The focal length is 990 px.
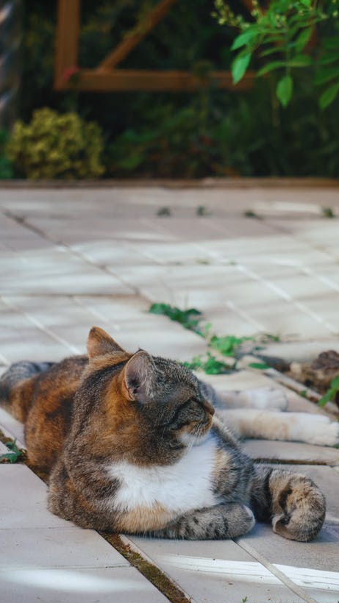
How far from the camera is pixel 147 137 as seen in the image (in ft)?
34.1

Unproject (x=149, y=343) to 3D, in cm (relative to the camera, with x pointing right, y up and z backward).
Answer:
(-10, -21, -499)

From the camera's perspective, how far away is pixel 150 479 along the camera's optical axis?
310cm

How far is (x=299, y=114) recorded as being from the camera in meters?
10.0

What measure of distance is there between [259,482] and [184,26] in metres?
8.73

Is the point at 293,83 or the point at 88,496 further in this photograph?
the point at 293,83

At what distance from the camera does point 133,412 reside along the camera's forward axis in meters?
3.08

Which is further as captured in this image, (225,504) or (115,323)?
(115,323)

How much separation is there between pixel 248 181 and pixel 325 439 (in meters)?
5.93

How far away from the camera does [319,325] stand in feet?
18.1

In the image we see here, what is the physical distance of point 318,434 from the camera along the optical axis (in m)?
3.98

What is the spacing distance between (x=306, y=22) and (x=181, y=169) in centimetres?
643

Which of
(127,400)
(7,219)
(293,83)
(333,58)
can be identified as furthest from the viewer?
(293,83)

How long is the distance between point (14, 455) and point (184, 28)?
8.53 metres

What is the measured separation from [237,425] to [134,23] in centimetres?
830

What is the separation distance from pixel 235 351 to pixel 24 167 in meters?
5.13

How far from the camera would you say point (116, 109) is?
11.1 meters

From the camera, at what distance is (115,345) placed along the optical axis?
11.7 feet

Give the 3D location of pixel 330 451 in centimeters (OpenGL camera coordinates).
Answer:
(64, -60, -394)

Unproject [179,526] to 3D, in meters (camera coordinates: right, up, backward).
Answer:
(0.03, -0.70, -3.10)

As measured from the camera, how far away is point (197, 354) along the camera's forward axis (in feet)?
16.1

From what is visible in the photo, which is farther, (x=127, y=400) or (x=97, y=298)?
(x=97, y=298)

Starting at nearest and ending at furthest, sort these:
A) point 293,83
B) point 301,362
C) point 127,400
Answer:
point 127,400
point 301,362
point 293,83
